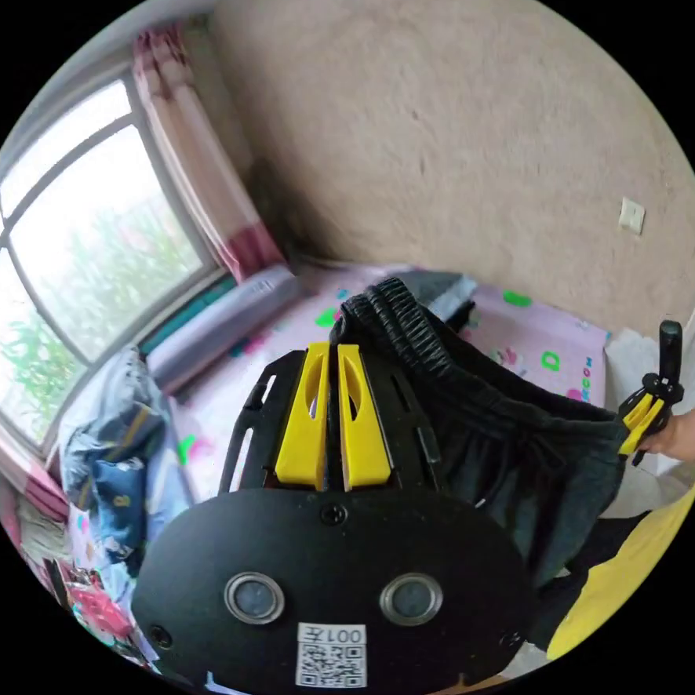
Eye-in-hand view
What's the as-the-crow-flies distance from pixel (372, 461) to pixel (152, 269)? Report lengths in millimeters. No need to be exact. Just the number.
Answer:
1640
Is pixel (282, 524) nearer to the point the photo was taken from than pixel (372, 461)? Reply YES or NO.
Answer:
YES
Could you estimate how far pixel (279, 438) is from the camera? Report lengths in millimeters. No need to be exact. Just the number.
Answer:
71
